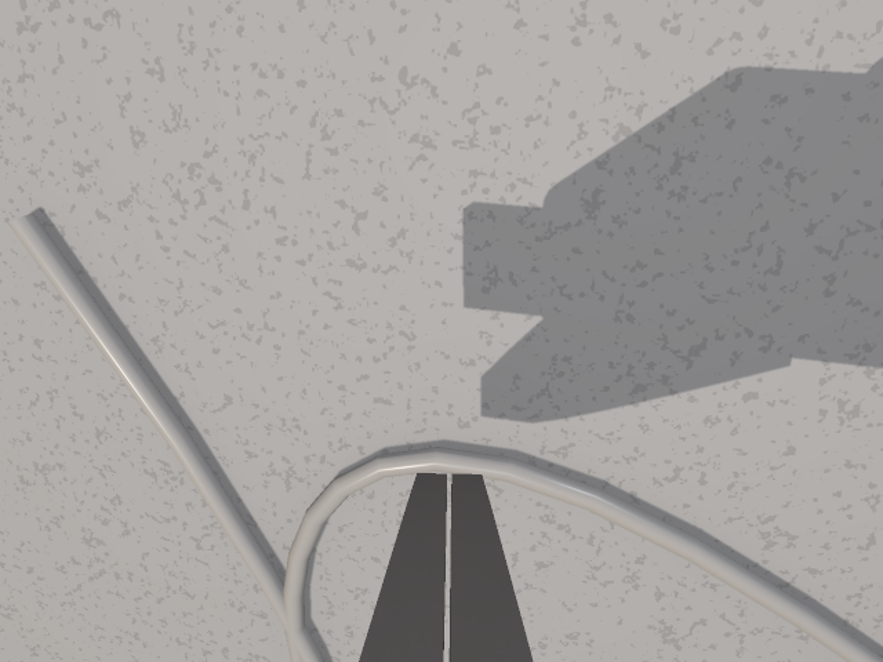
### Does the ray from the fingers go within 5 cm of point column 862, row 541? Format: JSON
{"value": false}

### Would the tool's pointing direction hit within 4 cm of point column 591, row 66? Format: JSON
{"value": false}

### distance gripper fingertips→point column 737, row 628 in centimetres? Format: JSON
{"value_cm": 10.3}

